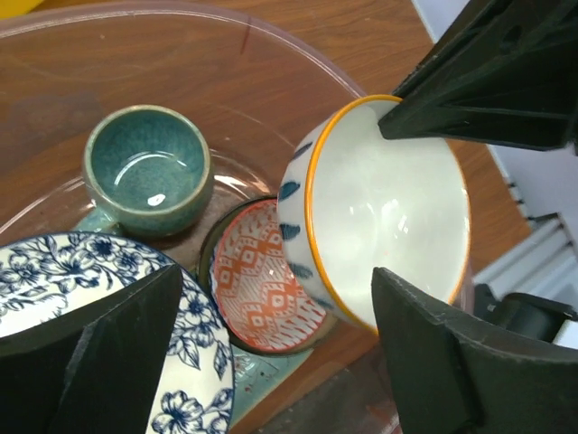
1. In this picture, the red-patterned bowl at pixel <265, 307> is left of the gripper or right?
Left
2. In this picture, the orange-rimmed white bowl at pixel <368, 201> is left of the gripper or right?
Right
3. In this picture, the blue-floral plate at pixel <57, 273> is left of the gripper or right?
Left
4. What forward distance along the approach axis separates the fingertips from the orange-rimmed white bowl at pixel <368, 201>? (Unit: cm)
Roughly 6cm
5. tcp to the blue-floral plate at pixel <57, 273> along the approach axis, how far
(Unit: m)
Roughly 0.06m
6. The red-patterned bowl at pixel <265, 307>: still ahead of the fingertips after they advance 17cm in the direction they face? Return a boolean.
False
